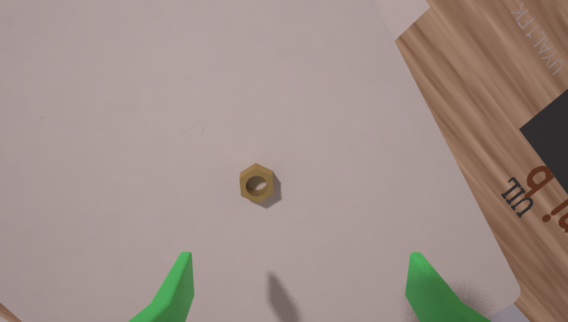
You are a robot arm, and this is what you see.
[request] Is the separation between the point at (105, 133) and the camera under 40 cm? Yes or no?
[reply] Yes
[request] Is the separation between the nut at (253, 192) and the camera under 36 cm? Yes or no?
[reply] Yes
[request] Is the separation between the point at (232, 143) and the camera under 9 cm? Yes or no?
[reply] No
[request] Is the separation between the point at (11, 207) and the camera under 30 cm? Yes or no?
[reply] Yes
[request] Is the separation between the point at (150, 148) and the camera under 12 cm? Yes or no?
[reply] No
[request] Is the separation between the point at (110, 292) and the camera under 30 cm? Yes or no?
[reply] Yes
